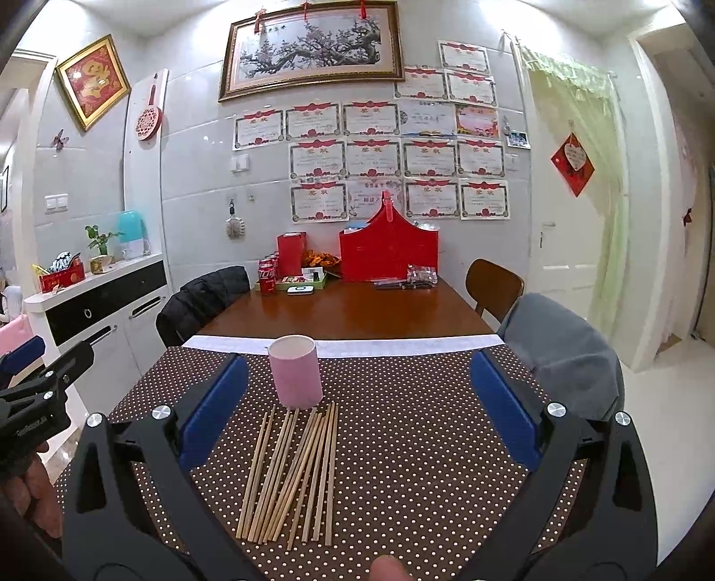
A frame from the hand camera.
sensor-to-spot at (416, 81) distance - 111.6 cm
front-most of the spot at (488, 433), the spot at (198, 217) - The spot at (488, 433)
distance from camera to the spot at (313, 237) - 133.2 cm
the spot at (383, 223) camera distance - 109.5 cm
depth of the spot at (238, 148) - 122.0 cm
